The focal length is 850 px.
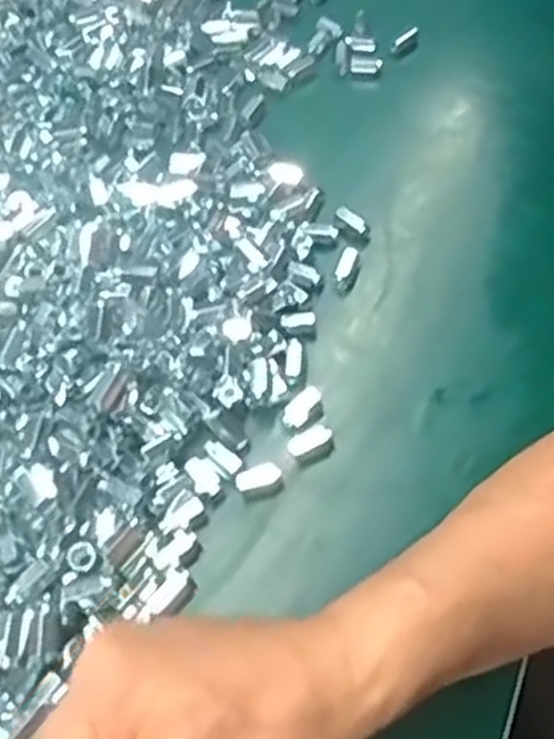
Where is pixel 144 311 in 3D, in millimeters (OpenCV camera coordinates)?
(-67, -31, 442)

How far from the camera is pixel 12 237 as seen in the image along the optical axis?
1.493 ft

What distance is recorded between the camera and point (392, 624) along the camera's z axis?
1.033 ft

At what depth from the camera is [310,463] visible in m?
0.44

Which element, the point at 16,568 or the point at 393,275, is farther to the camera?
the point at 393,275

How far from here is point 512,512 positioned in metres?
0.34

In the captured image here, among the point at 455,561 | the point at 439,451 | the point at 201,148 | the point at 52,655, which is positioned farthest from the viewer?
the point at 201,148

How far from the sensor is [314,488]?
16.91 inches

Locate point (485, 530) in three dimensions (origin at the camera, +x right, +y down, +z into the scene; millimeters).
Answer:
(82, 62, 338)

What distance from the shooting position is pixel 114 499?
42.0cm

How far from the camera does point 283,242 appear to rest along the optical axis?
0.47m

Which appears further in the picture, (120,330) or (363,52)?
(363,52)

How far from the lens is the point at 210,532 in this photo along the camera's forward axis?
423 mm

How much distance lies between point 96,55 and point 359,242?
9.14 inches

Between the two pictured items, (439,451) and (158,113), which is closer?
(439,451)

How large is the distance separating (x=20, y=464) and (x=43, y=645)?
76 millimetres

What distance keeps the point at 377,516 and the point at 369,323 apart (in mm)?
104

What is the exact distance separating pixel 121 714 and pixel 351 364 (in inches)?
8.26

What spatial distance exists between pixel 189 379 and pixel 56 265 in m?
0.09

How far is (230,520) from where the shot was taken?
16.75 inches

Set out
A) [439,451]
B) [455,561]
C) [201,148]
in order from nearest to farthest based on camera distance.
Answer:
[455,561] → [439,451] → [201,148]

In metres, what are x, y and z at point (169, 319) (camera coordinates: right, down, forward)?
(-0.055, -0.027, 0.448)

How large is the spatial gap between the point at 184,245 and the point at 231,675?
0.764ft
